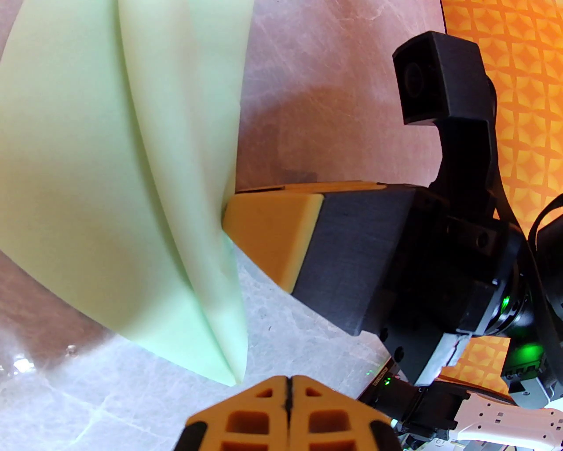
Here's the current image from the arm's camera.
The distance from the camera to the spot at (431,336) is 8.8 cm.
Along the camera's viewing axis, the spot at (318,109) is 15.0 cm out.
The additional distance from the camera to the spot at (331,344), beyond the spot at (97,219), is 14.6 cm.
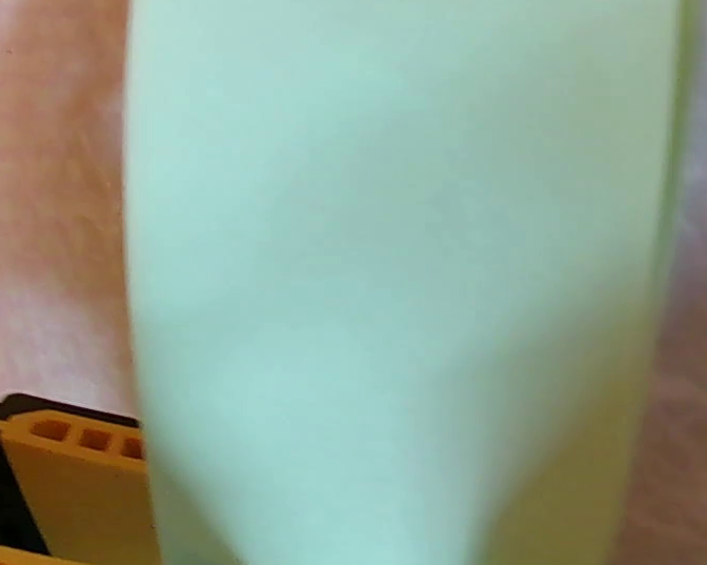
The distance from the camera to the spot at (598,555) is 8.2 cm.
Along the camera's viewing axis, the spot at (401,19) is 8.3 cm out.
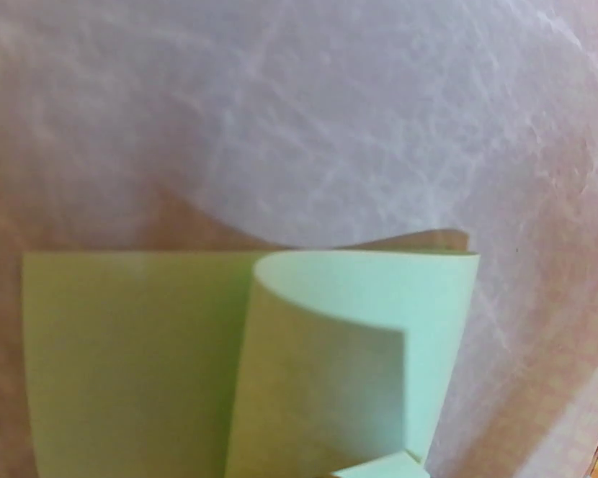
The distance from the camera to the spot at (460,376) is 12.9 cm.
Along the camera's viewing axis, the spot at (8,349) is 5.0 cm out.
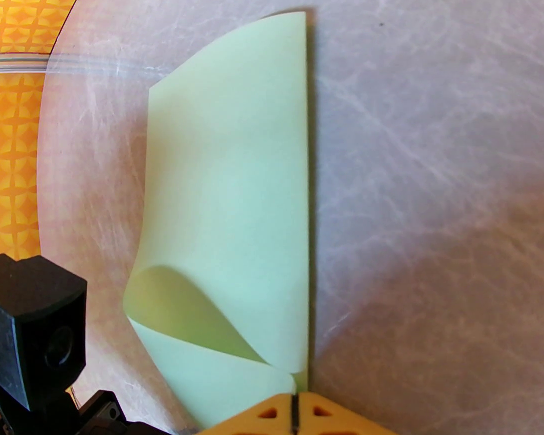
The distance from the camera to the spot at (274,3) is 8.9 cm.
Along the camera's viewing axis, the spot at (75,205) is 26.1 cm out.
